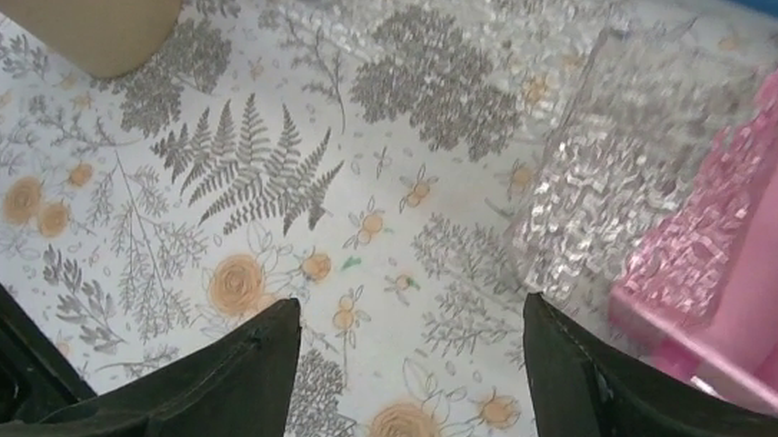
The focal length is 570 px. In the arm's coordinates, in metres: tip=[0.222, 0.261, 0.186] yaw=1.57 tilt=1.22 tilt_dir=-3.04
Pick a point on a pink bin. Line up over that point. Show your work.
Pink bin: at (745, 288)
Where the gripper would land: (501, 377)
Offset right in the picture ≈ 0.124 m
Offset up in the picture ≈ 0.039 m
Picture right, in the arm's axes = (cos(yaw), sin(yaw)) = (cos(1.57), sin(1.57)) = (0.001, 1.000)
Picture up, in the arm's axes = (-sin(yaw), cos(yaw)) = (-1.000, 0.001)
Move = offset right × picture right + offset up × picture up = 0.124 × (0.001, 1.000) + 0.039 × (-1.000, 0.001) = (-0.039, 0.124) m
Target = tip + move = (0.222, 0.261) + (-0.039, 0.124) = (0.183, 0.385) m
Length of the move = √((-0.039)² + 0.124²) = 0.130 m
Lined up before the move (within 0.02 m)? 0.130 ≥ 0.02, so no
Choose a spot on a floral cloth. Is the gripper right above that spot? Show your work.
Floral cloth: at (337, 156)
Where the gripper would land: (501, 377)
Offset right in the picture ≈ -0.100 m
Offset up in the picture ≈ 0.143 m
Picture right, in the arm's axes = (cos(yaw), sin(yaw)) = (cos(1.57), sin(1.57)) = (0.001, 1.000)
Picture up, in the arm's axes = (-sin(yaw), cos(yaw)) = (-1.000, 0.001)
Move = offset right × picture right + offset up × picture up = -0.100 × (0.001, 1.000) + 0.143 × (-1.000, 0.001) = (-0.143, -0.100) m
Target = tip + move = (0.222, 0.261) + (-0.143, -0.100) = (0.079, 0.161) m
Length of the move = √((-0.143)² + (-0.100)²) = 0.174 m
Lined up (within 0.02 m)? 0.174 ≥ 0.02, so no
